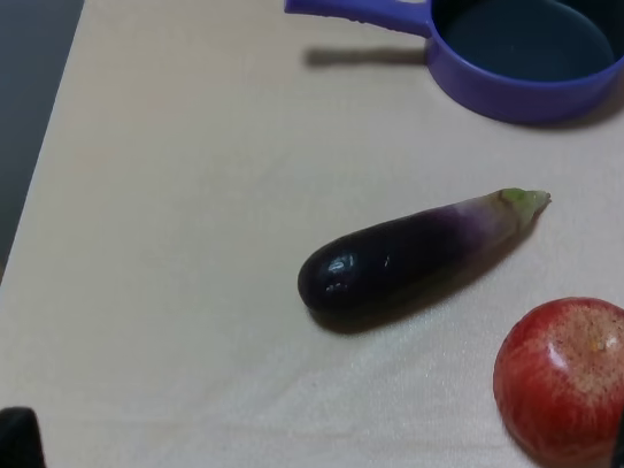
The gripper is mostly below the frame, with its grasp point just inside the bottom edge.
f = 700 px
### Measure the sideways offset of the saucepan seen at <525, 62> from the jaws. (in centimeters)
That's 15.6 cm right.

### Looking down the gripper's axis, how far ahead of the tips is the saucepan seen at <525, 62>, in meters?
0.404 m forward.

